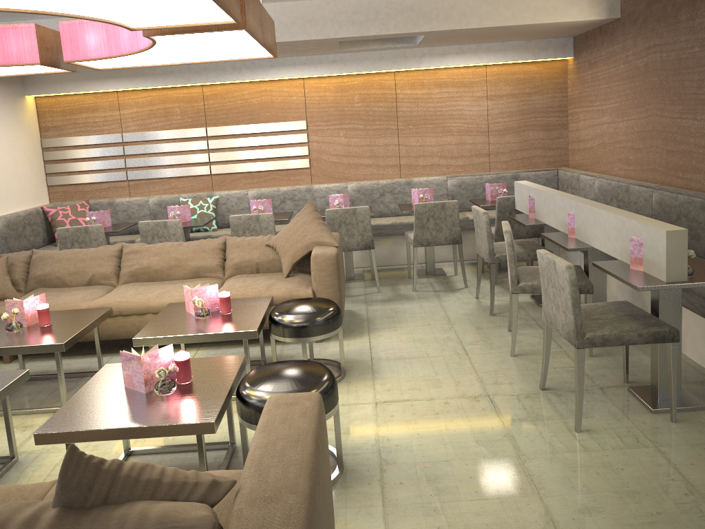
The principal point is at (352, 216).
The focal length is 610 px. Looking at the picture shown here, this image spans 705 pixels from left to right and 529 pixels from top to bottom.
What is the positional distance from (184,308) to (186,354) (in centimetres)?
118

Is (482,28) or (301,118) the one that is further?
(301,118)

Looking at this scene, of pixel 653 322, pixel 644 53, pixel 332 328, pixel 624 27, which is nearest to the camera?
pixel 653 322

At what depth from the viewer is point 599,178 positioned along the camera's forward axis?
5.37 metres

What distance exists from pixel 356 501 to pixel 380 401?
86cm

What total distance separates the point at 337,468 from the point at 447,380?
3.40 feet

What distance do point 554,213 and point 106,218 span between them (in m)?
4.07

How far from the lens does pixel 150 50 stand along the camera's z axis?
3270 mm

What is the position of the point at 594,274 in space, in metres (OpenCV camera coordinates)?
(1.48, 0.35, 3.73)

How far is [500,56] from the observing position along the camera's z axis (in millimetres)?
6220

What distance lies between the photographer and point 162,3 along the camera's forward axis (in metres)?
2.17

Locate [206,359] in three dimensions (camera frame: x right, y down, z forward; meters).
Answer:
(-0.67, 0.66, 2.80)

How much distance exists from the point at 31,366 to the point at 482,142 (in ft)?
15.3

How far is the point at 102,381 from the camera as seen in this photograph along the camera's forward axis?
2.63 meters

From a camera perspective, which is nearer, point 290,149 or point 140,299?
point 140,299

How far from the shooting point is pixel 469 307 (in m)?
4.66

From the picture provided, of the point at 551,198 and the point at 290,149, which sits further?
the point at 290,149

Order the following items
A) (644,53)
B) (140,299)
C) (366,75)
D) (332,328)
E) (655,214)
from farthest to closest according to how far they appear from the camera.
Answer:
(366,75), (644,53), (655,214), (140,299), (332,328)

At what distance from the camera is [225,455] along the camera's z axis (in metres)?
2.70

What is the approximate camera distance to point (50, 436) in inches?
86.4

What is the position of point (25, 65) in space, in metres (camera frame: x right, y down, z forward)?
(-1.84, -0.85, 3.43)

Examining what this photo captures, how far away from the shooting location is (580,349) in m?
2.71

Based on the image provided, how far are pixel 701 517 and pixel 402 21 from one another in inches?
161
